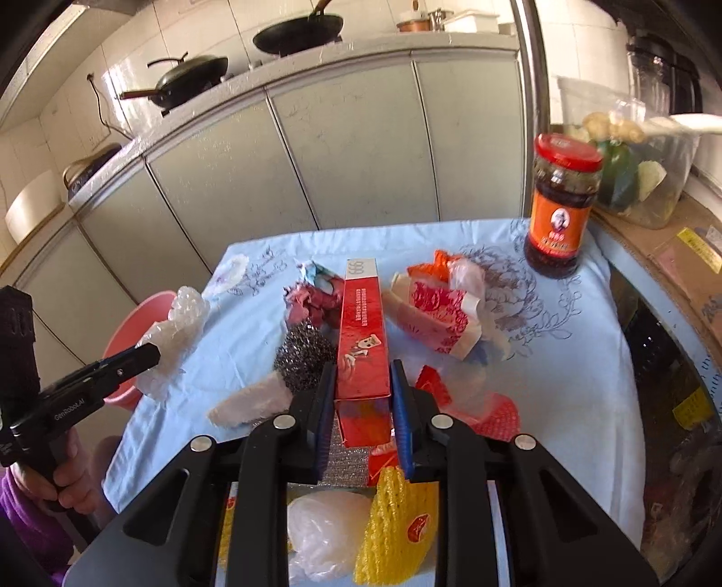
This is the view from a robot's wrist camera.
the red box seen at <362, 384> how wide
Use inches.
0.9 in
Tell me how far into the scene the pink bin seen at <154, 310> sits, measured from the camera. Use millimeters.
411 mm
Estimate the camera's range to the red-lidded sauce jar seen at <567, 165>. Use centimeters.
15.4 cm
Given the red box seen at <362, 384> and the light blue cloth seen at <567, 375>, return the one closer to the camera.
The red box
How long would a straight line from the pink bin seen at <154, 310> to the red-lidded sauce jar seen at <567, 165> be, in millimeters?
616 mm
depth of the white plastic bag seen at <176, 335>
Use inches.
7.3 in
